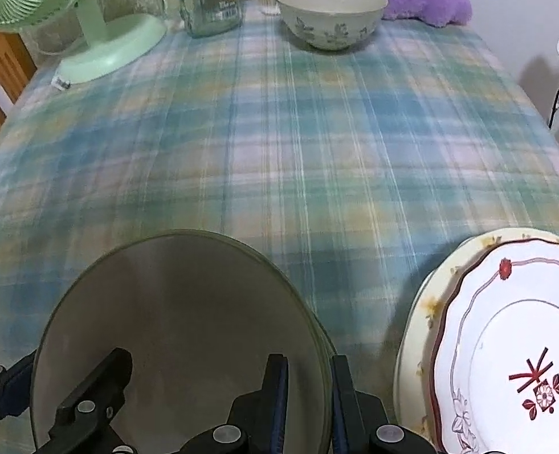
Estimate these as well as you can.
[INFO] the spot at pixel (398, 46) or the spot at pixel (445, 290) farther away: the spot at pixel (398, 46)
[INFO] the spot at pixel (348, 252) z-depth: 23.8 cm
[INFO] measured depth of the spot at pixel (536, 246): 17.6 cm
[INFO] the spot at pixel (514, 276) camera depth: 17.6 cm
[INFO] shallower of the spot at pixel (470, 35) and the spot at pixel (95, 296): the spot at pixel (95, 296)
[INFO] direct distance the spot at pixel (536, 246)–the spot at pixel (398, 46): 31.9 cm
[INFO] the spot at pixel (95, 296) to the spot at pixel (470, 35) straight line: 56.8 cm
